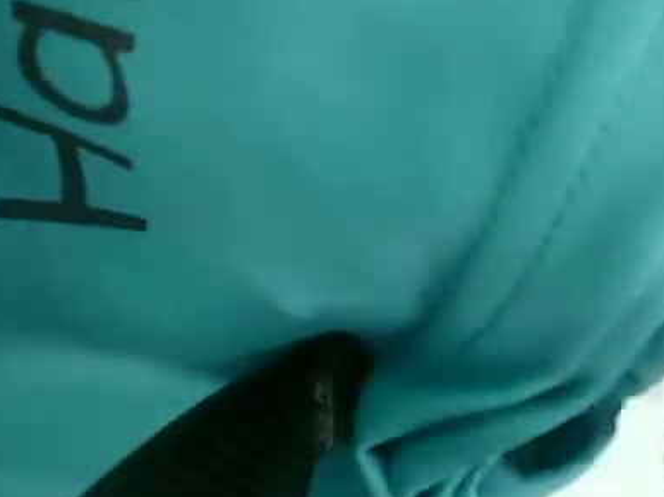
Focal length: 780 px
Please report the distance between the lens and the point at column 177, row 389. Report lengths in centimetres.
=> Depth: 13.6 cm.
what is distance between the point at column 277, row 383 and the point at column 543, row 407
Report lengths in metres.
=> Looks like 0.040 m.
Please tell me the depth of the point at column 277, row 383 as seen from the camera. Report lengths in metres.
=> It's roughly 0.115 m from the lens.
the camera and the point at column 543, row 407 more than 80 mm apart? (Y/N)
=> Y
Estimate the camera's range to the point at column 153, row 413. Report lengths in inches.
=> Roughly 5.4 in from the viewpoint.
